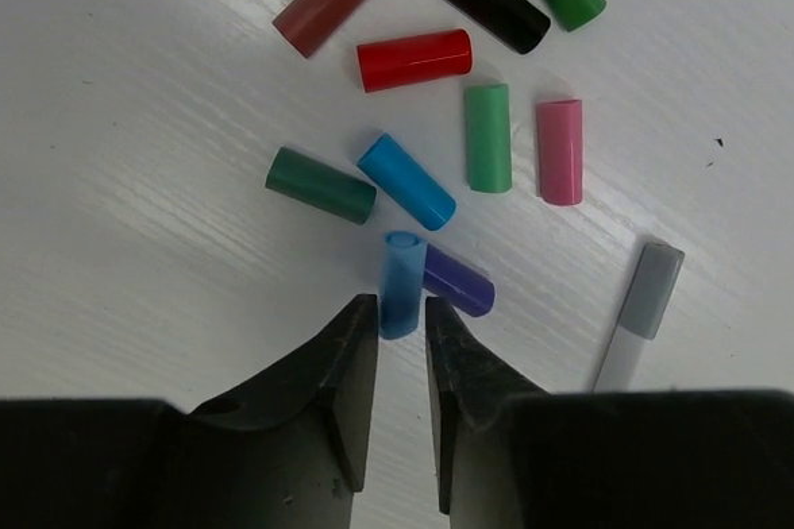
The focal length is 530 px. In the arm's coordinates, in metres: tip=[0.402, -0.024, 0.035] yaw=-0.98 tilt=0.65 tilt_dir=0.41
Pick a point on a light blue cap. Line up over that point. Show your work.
Light blue cap: at (401, 270)
Where the gripper would land: (400, 305)
Error right in the picture ≈ 0.000 m
Error up in the picture ≈ 0.012 m
Picture right, in the arm's axes = (cos(yaw), sin(yaw)) = (cos(-0.98), sin(-0.98)) = (0.557, -0.830)
Picture up, in the arm's axes = (-sin(yaw), cos(yaw)) = (0.830, 0.557)
Move = error right × picture right + error up × picture up = 0.000 × (0.557, -0.830) + 0.012 × (0.830, 0.557) = (0.010, 0.007) m
Goal = tip + move = (0.402, -0.024) + (0.010, 0.007) = (0.412, -0.017) m
Length of the move = √(0.010² + 0.007²) = 0.012 m
Lined up to begin with (within 0.02 m)? 0.012 < 0.02, so yes
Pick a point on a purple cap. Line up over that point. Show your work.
Purple cap: at (458, 282)
Where the gripper would land: (400, 305)
Error right in the picture ≈ 0.018 m
Error up in the picture ≈ 0.002 m
Picture right, in the arm's axes = (cos(yaw), sin(yaw)) = (cos(-0.98), sin(-0.98)) = (0.557, -0.830)
Picture up, in the arm's axes = (-sin(yaw), cos(yaw)) = (0.830, 0.557)
Move = error right × picture right + error up × picture up = 0.018 × (0.557, -0.830) + 0.002 × (0.830, 0.557) = (0.012, -0.014) m
Goal = tip + move = (0.402, -0.024) + (0.012, -0.014) = (0.414, -0.038) m
Length of the move = √(0.012² + (-0.014)²) = 0.018 m
Lined up to begin with (within 0.02 m)? 0.018 < 0.02, so yes
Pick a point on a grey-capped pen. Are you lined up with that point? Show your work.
Grey-capped pen: at (636, 316)
Where the gripper would land: (400, 305)
Error right in the picture ≈ 0.080 m
Error up in the picture ≈ -0.014 m
Picture right, in the arm's axes = (cos(yaw), sin(yaw)) = (cos(-0.98), sin(-0.98)) = (0.557, -0.830)
Picture up, in the arm's axes = (-sin(yaw), cos(yaw)) = (0.830, 0.557)
Move = error right × picture right + error up × picture up = 0.080 × (0.557, -0.830) + (-0.014) × (0.830, 0.557) = (0.033, -0.074) m
Goal = tip + move = (0.402, -0.024) + (0.033, -0.074) = (0.435, -0.098) m
Length of the move = √(0.033² + (-0.074)²) = 0.081 m
Lined up (within 0.02 m)? 0.081 ≥ 0.02, so no
